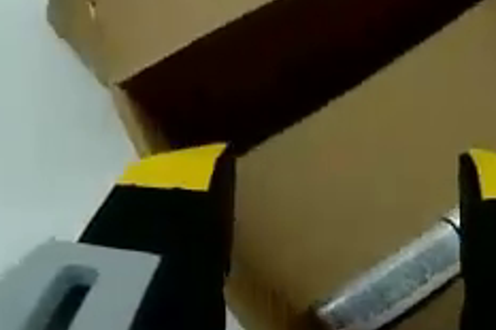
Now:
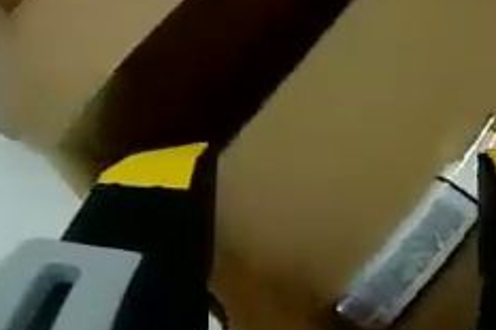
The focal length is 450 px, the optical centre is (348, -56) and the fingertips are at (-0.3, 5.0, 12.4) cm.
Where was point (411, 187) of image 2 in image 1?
[418, 221]
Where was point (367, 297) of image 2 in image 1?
[348, 308]
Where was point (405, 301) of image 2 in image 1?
[384, 319]
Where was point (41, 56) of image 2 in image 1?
[117, 12]
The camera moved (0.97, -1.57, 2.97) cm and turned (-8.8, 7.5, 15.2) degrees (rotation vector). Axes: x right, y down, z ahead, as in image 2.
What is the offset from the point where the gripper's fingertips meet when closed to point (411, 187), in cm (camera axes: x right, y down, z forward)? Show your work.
Same point in image 1: (418, 221)
Lens distortion: too large to triangulate
Depth ~ 20.2 cm
Right of the camera ~ 3.2 cm
Down from the camera ~ 12.2 cm
From the fingertips = (right, down, depth) - fingertips = (3.2, 12.2, 20.2) - (-0.3, 5.0, 12.4) = (3.5, 7.2, 7.8) cm
Between the fingers? no
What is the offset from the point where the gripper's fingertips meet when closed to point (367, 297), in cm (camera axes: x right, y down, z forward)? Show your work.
Same point in image 1: (348, 308)
Lens distortion: large, but it mostly cancels out here
With the camera's turn undone = (348, 308) rotated by (8.8, -7.5, -15.2) degrees = (370, 201)
Parallax in y = 201 - 297 = -96 px
Pixels from centre = 201 - (-56) = 257 px
Depth = (focal length * move down - pixels from centre * move ahead) / parallax = (450 * (-1.57) - 257 * 2.97) / (-96) = (-706.5 - 763.29) / (-96) = -1469.79 / (-96) = 15.3 cm
Right of the camera ~ 0.8 cm
Down from the camera ~ 15.5 cm
From the fingertips = (right, down, depth) - fingertips = (0.8, 15.5, 15.3) - (-0.3, 5.0, 12.4) = (1.1, 10.5, 2.9) cm
Between the fingers? no
